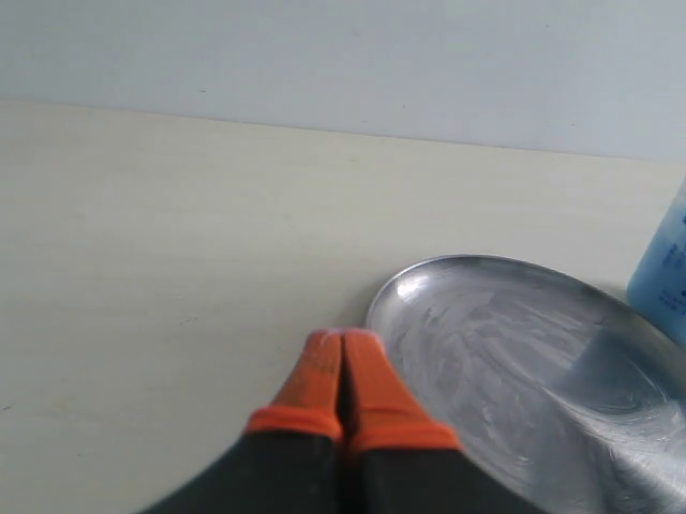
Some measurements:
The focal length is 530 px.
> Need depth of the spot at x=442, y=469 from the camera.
2.7 in
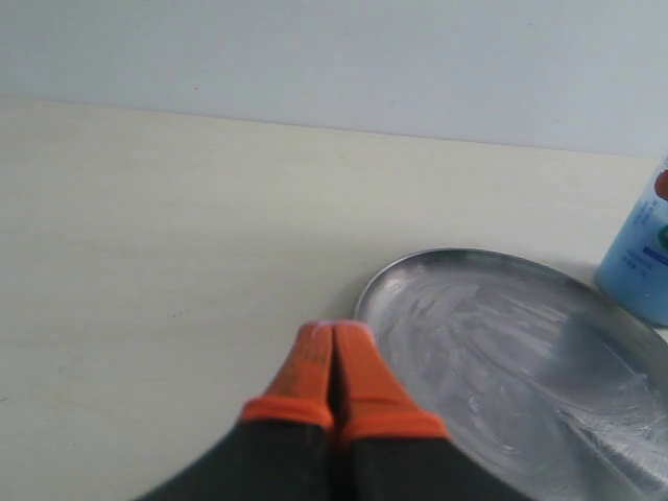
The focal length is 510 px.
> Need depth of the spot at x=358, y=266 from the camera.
17.4 in
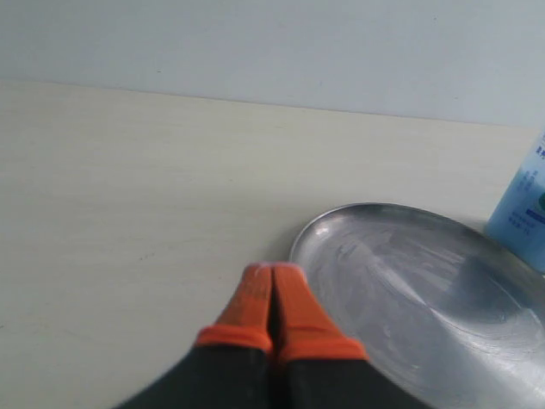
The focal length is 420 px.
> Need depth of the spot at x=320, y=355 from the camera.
3.0 in
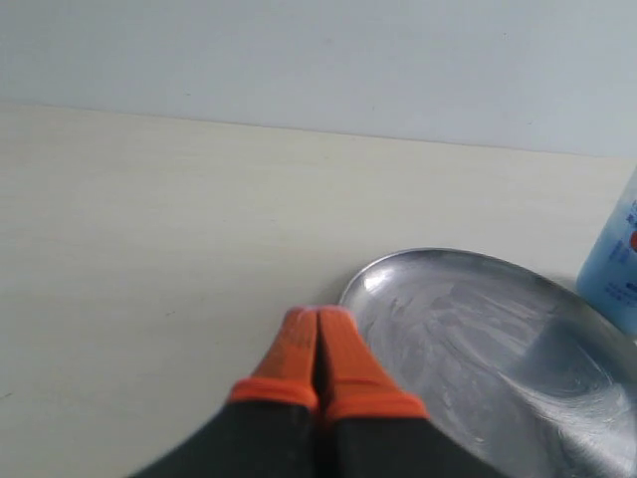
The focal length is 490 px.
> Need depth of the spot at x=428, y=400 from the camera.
13.3 in
